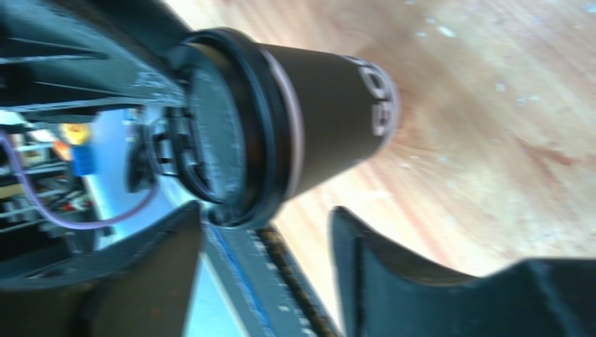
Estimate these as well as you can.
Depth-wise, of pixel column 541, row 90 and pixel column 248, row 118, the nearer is pixel column 248, row 118.
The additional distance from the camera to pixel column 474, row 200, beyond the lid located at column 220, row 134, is 2.2 inches.
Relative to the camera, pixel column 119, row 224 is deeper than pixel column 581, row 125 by 22.3 inches.
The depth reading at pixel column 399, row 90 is 7.9 inches.
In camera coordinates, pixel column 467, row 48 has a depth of 6.7 inches.
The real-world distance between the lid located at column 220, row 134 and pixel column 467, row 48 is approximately 5.0 inches.
